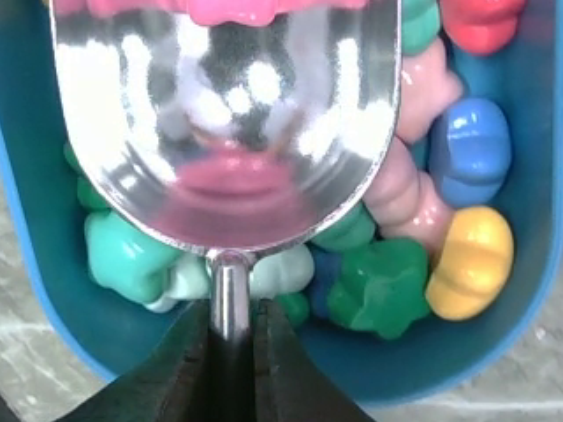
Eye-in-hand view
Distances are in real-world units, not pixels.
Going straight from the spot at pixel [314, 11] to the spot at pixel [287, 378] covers 6.3 centimeters.
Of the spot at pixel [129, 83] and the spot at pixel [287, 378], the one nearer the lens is the spot at pixel [287, 378].
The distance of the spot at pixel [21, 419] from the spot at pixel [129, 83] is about 12.6 centimeters.
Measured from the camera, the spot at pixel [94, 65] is 12.1 centimeters away.
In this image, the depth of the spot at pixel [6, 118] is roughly 12.8 centimeters.
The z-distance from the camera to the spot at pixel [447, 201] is 14.8 centimeters.
